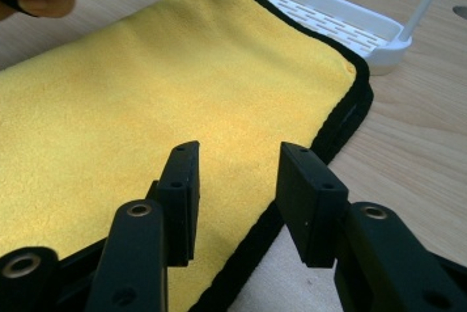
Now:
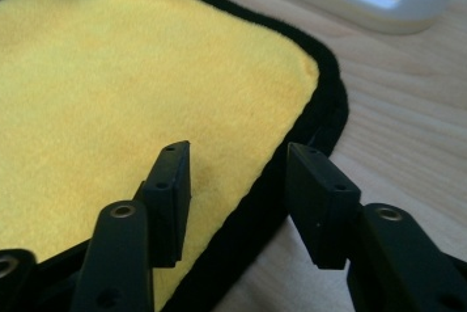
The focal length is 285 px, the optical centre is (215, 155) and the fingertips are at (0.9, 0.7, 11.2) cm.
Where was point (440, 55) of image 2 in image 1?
[399, 90]
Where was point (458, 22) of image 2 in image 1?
[409, 70]
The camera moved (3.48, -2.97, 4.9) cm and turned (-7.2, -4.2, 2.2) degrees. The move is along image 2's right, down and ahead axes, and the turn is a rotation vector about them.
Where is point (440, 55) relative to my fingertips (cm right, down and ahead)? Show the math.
Same point in image 1: (399, 90)
Lens distortion: small
Corrected for the turn = (399, 90) rotated by (7.2, 4.2, -2.2) degrees = (435, 38)
Shift in y = 38 - 55 = -17 px
Pixels from centre = 38 - 155 = -117 px
Depth = (focal length × move down - pixels from centre × move ahead) / shift = (285 × (-2.97) - (-117) × 4.9) / (-17) = (-846.45 - (-573.3)) / (-17) = -273.15 / (-17) = 16.1 cm
Right of the camera = (x - centre x) × depth / focal length = (440 - 215) × 16.1 / 285 = 12.7 cm
Down from the camera = (y - centre y) × depth / focal length = (55 - 155) × 16.1 / 285 = -5.6 cm
From the fingertips = (right, down, depth) - fingertips = (12.7, -5.6, 16.1) - (0.9, 0.7, 11.2) = (11.8, -6.3, 4.9) cm
If I closed now, would that point be between the fingertips? no
